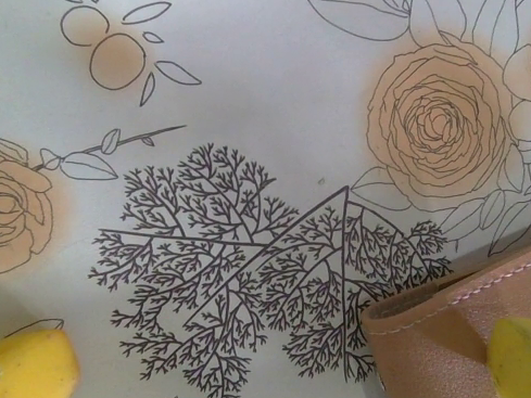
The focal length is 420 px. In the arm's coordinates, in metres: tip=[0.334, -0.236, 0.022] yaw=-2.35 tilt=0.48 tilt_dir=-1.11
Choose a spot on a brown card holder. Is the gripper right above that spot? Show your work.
Brown card holder: pixel (428, 334)
Where the gripper would land: (271, 333)
Gap right in the image ≈ 0.033 m
Gap up in the image ≈ 0.001 m
Image right, in the arm's axes = (cos(yaw), sin(yaw)) = (cos(-2.35), sin(-2.35)) = (-0.703, -0.711)
Image up, in the arm's axes = (-sin(yaw), cos(yaw)) = (0.711, -0.703)
Move = gap right · image right + gap up · image up = 0.033 · (-0.703, -0.711) + 0.001 · (0.711, -0.703) = (-0.022, -0.024) m
New position = tip + move = (0.334, -0.236) + (-0.022, -0.024) = (0.312, -0.260) m
Distance to move = √((-0.022)² + (-0.024)²) = 0.033 m
Lined up (within 0.02 m)? 0.033 ≥ 0.02, so no
